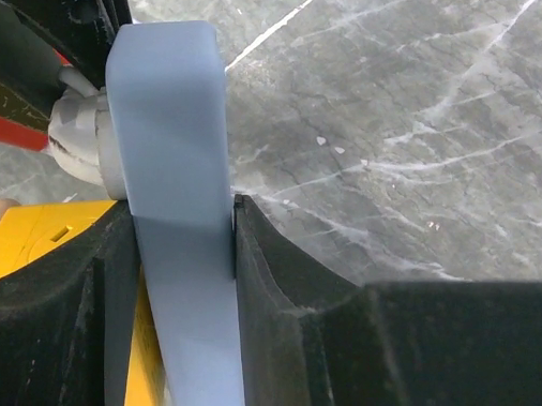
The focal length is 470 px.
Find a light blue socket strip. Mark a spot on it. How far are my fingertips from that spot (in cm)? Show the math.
Where the fingertips would meet: at (188, 205), depth ≈ 14.9 cm
Light blue socket strip: at (165, 65), depth ≈ 10.6 cm
Forward = object depth - fingertip depth = 10.6 - 14.9 = -4.3 cm
Right of the fingertips ≈ -0.4 cm
Down from the fingertips ≈ -3.7 cm
Straight-line distance = √(forward² + right² + down²) = √((-4.3)² + (-0.4)² + (-3.7)²) = 5.7 cm
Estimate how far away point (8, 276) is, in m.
0.083
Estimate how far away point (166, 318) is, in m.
0.140
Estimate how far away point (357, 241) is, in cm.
21.7
